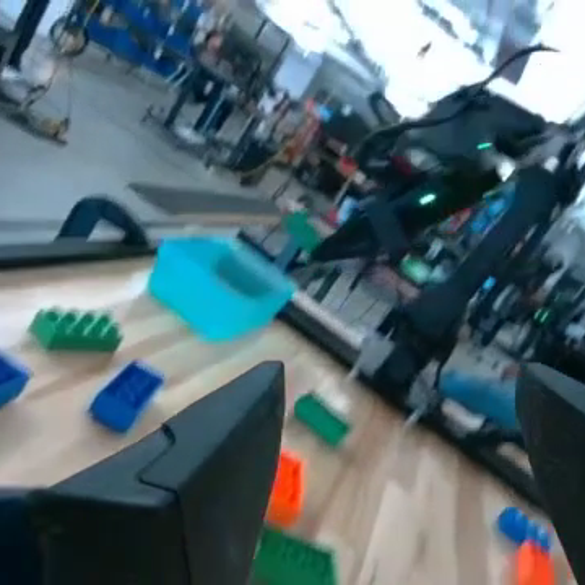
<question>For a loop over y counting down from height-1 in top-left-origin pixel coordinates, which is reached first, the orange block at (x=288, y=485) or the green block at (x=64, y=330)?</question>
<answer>The orange block.</answer>
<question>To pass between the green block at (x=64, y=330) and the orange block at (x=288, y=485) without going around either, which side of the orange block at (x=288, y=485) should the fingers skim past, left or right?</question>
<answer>Left.</answer>
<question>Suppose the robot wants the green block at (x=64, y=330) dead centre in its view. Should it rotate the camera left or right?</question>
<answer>Left.</answer>
